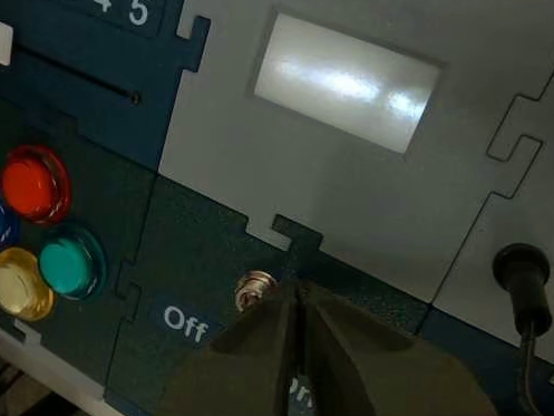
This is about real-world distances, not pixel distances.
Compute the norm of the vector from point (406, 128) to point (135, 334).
126 mm.
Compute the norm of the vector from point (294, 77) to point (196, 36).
35 mm.
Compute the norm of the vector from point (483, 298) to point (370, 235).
35 mm.
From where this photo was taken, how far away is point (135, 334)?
183 mm.
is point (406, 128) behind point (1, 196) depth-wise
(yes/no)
No.
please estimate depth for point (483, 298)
132 mm.
